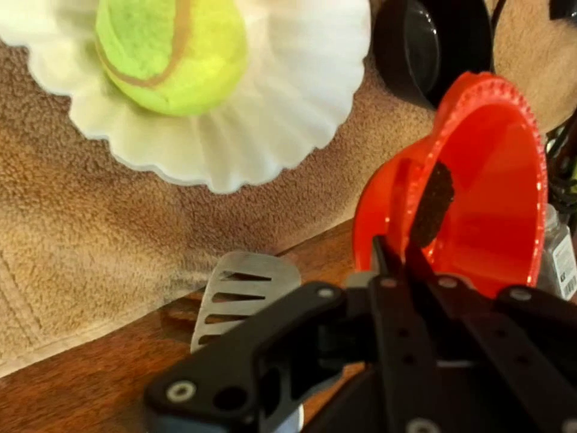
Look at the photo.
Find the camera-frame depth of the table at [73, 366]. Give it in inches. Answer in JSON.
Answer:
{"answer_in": 9.5}
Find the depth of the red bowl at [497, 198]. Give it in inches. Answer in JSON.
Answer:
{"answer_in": 8.6}
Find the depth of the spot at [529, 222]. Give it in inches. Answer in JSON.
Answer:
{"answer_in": 8.4}
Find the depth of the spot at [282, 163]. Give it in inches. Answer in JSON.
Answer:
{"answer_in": 8.8}
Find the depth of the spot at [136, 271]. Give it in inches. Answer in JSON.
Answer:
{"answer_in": 9.6}
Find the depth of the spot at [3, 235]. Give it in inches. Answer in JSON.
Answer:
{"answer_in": 8.3}
